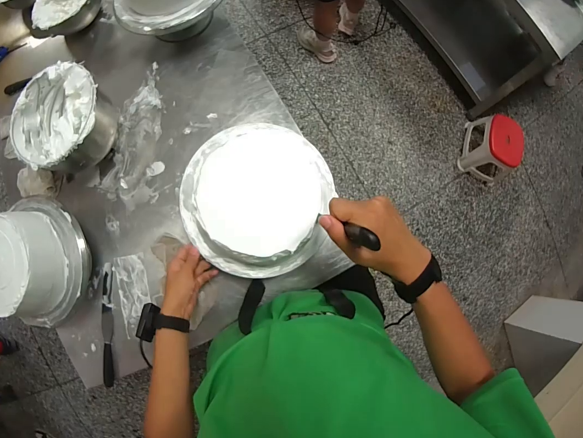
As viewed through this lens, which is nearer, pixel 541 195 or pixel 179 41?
pixel 179 41

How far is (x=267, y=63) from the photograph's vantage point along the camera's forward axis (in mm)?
1507

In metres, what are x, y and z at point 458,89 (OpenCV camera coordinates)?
(0.879, -0.646, 1.498)

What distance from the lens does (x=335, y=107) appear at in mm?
1525

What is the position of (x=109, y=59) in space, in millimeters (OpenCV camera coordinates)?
(-484, -431, 744)

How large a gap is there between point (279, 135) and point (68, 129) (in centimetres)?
40.7

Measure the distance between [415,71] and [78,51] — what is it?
1.507 metres

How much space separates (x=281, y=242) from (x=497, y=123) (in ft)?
4.288

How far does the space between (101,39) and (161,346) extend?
0.827 metres

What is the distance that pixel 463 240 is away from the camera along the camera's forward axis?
1.504m

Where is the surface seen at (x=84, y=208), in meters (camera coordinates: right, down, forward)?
(-0.490, -0.020, 0.694)

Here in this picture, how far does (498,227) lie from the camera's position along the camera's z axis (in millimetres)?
1508

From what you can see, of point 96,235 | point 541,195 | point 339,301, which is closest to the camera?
point 339,301

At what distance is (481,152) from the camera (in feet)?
4.506

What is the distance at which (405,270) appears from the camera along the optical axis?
0.382 metres

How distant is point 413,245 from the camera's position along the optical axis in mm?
390

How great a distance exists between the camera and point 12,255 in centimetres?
44.7

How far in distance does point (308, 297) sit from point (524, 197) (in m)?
1.546

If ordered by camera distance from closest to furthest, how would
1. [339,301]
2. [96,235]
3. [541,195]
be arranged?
1. [339,301]
2. [96,235]
3. [541,195]

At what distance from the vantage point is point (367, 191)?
1.497 metres

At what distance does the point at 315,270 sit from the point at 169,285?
12.94 inches

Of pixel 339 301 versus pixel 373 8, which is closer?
pixel 339 301
